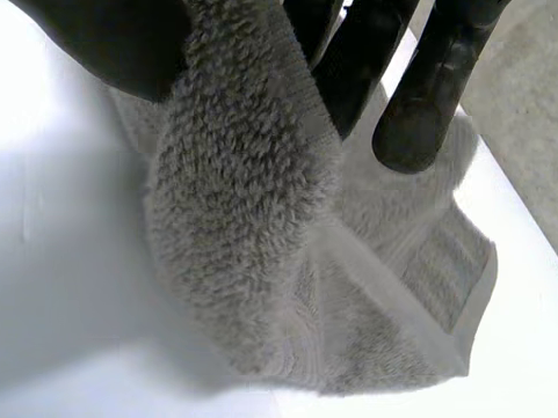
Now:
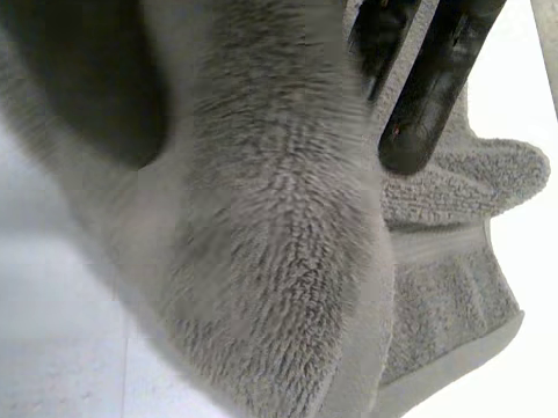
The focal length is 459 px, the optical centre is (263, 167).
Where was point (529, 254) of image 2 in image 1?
[475, 199]
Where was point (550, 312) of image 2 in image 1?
[506, 237]
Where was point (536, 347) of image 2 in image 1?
[510, 270]
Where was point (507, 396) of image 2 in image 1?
[510, 317]
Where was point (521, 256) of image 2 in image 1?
[471, 204]
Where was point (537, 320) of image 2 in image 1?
[502, 248]
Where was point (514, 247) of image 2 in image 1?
[464, 199]
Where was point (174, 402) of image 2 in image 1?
out of view
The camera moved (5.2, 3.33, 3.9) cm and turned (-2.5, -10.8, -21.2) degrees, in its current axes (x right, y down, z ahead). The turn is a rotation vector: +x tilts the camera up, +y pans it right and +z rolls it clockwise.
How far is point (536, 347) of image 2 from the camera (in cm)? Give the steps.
Same point in image 1: (510, 270)
Lens distortion: small
With the camera's turn undone = (510, 270) rotated by (2.5, 10.8, 21.2) degrees = (569, 368)
Parallax in x = 569 - 536 = 33 px
Pixels from centre = 569 - 263 = 306 px
Depth = (focal length · move right - pixels from centre · move ahead) / parallax = (459 · 5.2 - 306 · 3.9) / 33 = (2386.8 - 1193.4) / 33 = 1193.4 / 33 = 36.2 cm
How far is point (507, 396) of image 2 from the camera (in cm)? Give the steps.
Same point in image 1: (510, 317)
Lens distortion: small
With the camera's turn undone = (510, 317) rotated by (2.5, 10.8, 21.2) degrees = (548, 415)
Parallax in x = 548 - 507 = 41 px
Pixels from centre = 548 - 263 = 285 px
Depth = (focal length · move right - pixels from centre · move ahead) / parallax = (459 · 5.2 - 285 · 3.9) / 41 = (2386.8 - 1111.5) / 41 = 1275.3 / 41 = 31.1 cm
